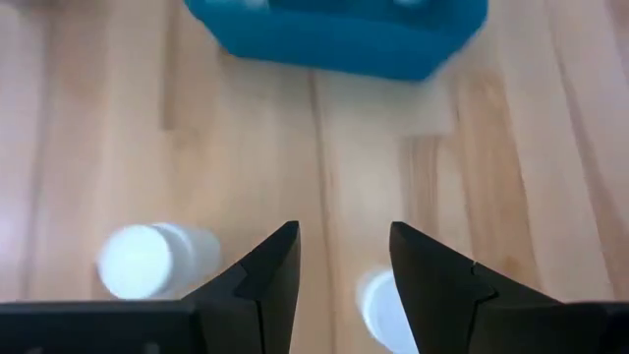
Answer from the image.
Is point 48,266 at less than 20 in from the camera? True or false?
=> True
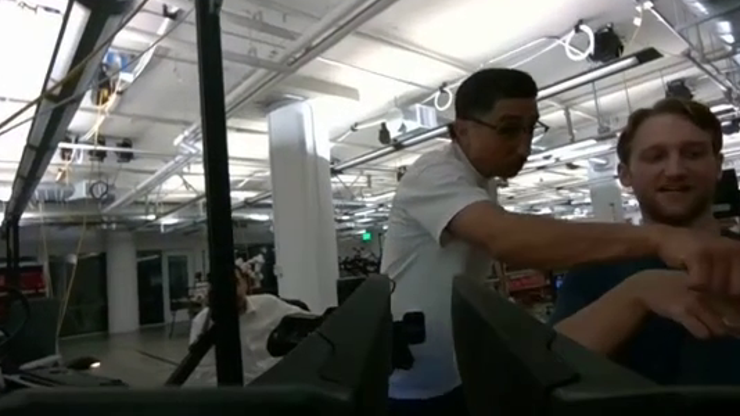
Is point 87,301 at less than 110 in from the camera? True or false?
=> False
